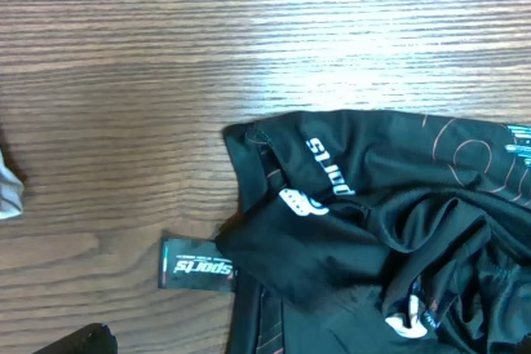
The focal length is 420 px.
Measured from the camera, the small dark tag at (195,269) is 25 centimeters away.
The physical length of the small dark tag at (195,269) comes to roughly 4 centimeters.
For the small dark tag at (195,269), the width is 3 centimeters.
